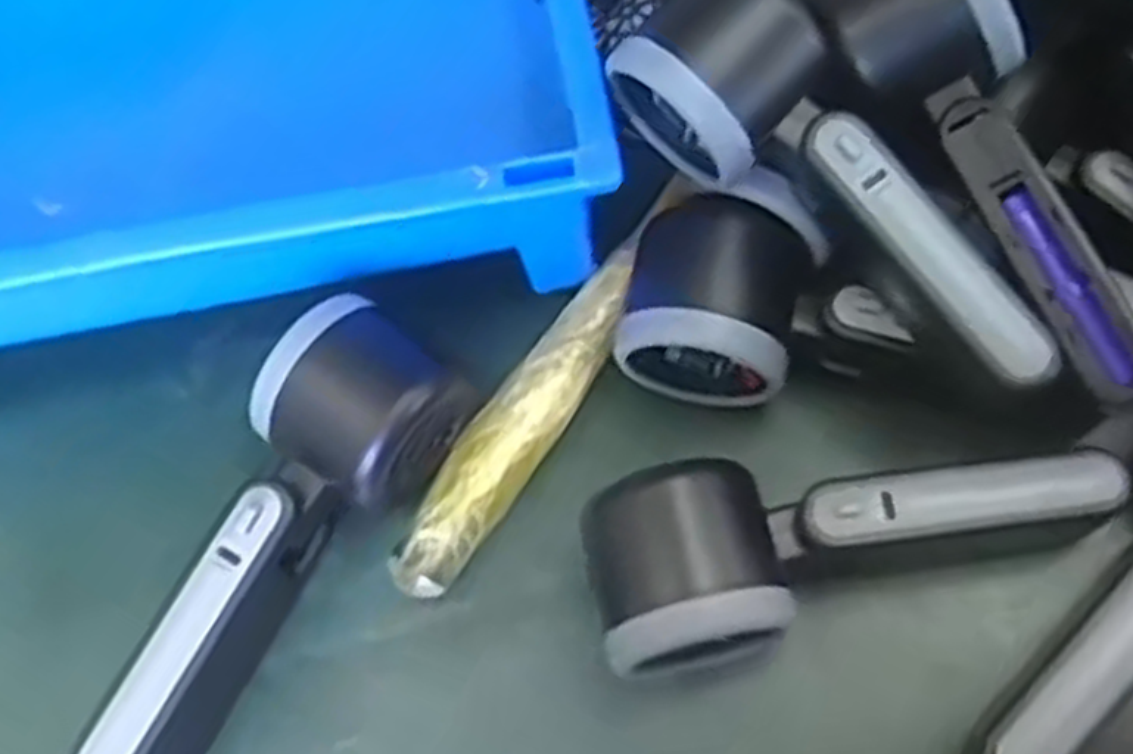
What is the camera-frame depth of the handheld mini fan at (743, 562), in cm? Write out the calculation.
Edges: (592, 590), (1132, 482)
True span parallel to the image plane ≈ 17.5 cm
Span in pixels = √((1132 − 592)² + (590 − 482)²) = 551 px
Focal length ≈ 1180 px
Depth = focal length × true span / span in pixels = 1180 × 17.5 / 551 = 37.5 cm
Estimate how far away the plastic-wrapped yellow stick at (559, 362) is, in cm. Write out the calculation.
Edges: (690, 182), (401, 591)
True span parallel to the image plane ≈ 17.9 cm
Span in pixels = √((690 − 401)² + (591 − 182)²) = 501 px
Depth = focal length × true span / span in pixels = 1180 × 17.9 / 501 = 42.2 cm
